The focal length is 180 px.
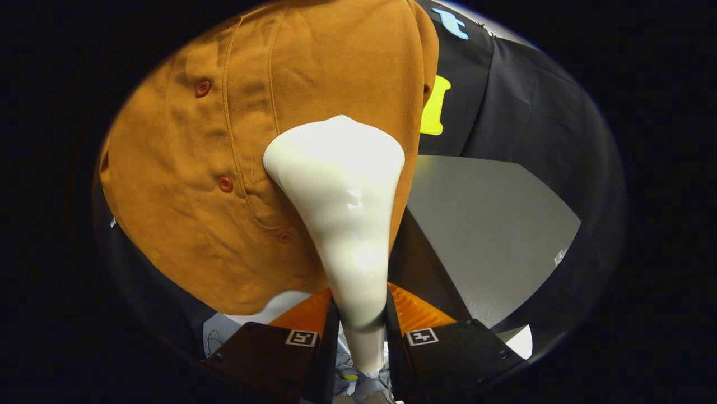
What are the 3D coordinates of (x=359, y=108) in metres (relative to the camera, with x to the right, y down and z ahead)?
(-0.002, -0.085, 0.116)

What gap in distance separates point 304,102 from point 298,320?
0.157 metres

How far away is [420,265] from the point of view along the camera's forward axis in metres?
0.182

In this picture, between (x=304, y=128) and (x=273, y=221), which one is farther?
(x=273, y=221)

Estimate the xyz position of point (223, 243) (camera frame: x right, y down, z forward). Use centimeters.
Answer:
(-14.3, 4.0, 14.6)

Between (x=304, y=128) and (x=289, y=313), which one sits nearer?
(x=289, y=313)

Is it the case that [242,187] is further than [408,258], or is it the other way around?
[408,258]

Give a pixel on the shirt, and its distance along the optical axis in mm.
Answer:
[235,168], 111 mm

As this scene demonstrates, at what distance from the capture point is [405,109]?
12.1 centimetres

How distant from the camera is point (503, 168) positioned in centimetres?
33.5

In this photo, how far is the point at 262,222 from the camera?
0.480 feet

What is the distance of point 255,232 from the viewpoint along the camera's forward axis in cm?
15.1

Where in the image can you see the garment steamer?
(344, 225)

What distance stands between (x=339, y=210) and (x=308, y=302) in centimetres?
7.2

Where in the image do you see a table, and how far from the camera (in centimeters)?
[493, 225], 18.6 centimeters

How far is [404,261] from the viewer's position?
0.725 ft

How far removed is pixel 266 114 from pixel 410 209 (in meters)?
0.173

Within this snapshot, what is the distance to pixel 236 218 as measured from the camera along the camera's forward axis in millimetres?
138

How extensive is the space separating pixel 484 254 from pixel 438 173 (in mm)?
161

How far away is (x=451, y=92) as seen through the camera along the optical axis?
553 mm
